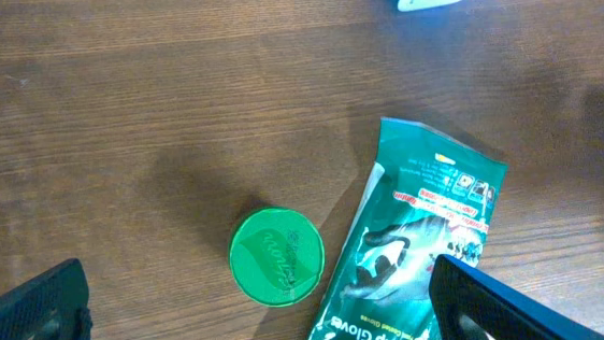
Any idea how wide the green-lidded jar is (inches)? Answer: 2.6 inches
